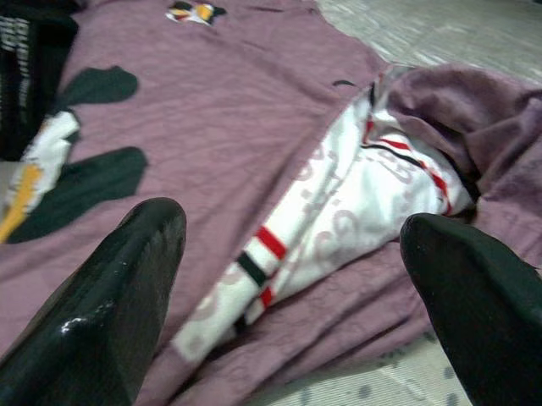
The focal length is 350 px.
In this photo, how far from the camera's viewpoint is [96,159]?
26.9 cm

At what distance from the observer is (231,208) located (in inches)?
7.06

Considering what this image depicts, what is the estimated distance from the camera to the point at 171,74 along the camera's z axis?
1.312 ft

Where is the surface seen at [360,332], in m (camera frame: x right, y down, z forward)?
(0.044, 0.067, 0.173)

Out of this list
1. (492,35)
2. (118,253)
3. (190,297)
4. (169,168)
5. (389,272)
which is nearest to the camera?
(118,253)

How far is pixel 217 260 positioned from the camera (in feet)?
0.51

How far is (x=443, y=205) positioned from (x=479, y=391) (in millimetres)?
213

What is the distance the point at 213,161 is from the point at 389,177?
132mm

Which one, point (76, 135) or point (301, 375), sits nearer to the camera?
point (301, 375)

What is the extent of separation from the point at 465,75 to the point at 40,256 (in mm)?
304

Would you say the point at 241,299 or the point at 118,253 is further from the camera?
the point at 241,299

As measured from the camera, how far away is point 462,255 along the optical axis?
0.07 metres

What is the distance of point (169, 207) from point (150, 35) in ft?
1.62

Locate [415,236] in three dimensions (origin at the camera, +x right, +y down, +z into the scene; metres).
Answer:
(0.040, 0.010, 0.095)

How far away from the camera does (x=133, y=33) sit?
1.622 ft

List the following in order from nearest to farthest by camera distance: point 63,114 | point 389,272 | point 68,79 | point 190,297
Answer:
point 190,297
point 389,272
point 63,114
point 68,79

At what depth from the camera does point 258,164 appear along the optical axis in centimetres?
26.7

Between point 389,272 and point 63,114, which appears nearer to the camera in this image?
point 389,272

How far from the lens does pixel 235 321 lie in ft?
0.50

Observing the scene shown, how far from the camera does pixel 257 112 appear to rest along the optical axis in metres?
0.34

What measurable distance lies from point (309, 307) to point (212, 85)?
0.29 meters

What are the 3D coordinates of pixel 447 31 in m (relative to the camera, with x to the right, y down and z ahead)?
(0.457, -0.448, 0.888)

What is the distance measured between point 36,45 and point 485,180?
0.95 m
